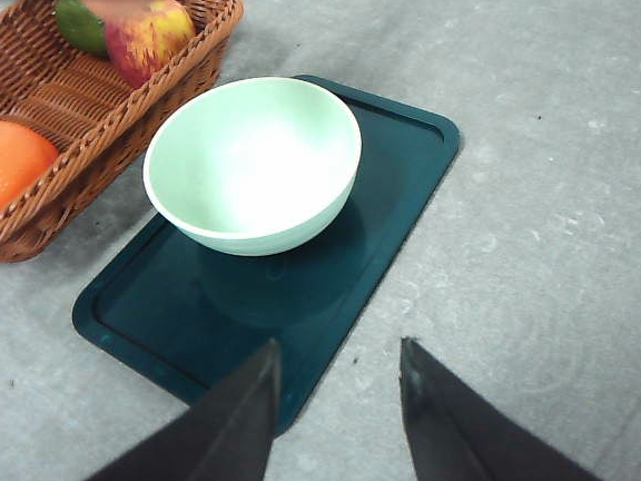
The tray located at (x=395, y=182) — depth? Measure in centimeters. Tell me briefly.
Maybe 35.7 cm.
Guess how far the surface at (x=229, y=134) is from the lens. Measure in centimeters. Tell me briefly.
The camera is 34.8 cm from the surface at (x=229, y=134).
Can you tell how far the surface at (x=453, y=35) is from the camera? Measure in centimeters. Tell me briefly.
Looks like 44.6 cm.
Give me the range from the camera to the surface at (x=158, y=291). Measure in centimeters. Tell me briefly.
Maybe 32.6 cm.
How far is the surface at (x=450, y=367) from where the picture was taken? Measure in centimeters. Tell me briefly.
28.2 cm from the camera.
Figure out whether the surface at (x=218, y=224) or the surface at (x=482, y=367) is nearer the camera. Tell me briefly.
The surface at (x=482, y=367) is in front.
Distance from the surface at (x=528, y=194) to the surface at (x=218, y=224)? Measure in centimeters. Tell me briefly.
Approximately 21.1 cm.
